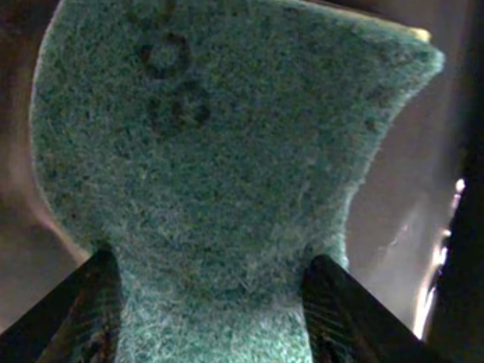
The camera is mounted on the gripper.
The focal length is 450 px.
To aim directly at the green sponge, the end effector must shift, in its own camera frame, up.
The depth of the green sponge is 4in.
